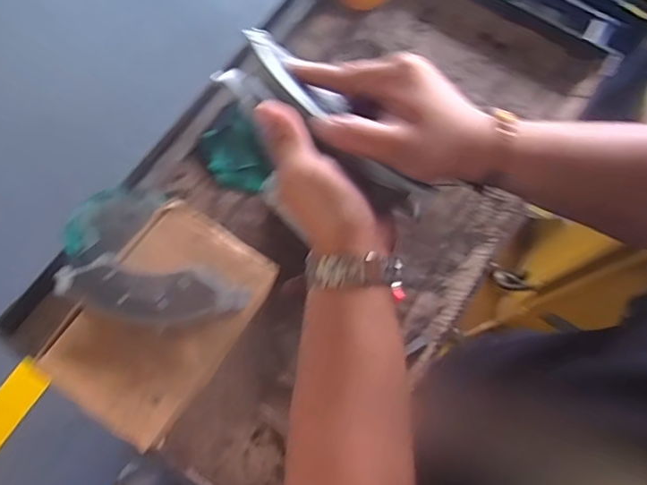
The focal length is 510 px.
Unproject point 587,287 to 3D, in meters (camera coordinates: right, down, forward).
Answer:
(0.587, 0.101, 1.156)

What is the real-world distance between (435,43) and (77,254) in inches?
23.31

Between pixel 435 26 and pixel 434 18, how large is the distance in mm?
12

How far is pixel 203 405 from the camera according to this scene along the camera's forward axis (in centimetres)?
60.4

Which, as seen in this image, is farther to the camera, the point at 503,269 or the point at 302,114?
the point at 503,269

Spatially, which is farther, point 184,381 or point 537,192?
point 184,381

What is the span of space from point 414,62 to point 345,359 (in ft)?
0.685

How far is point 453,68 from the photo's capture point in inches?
30.09

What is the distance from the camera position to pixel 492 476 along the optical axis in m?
0.364

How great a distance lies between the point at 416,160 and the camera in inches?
13.71

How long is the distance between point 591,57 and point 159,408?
2.476ft

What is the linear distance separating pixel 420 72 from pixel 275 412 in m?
0.434

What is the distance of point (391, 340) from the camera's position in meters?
0.349

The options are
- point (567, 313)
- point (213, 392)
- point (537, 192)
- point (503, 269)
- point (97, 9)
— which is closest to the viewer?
point (537, 192)

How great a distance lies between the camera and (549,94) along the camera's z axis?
2.495 ft

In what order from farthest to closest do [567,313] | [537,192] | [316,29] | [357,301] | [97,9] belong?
[97,9], [567,313], [316,29], [537,192], [357,301]

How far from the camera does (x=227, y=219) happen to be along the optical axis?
0.684 metres

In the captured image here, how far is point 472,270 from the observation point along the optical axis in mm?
658

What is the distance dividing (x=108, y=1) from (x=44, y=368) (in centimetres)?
174.7

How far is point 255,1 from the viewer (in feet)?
6.018

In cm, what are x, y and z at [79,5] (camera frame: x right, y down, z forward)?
(-89.9, -87.1, 183.4)

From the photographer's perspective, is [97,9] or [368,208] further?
[97,9]

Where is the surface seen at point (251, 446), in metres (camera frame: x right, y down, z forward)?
(-0.085, 0.243, 0.599)
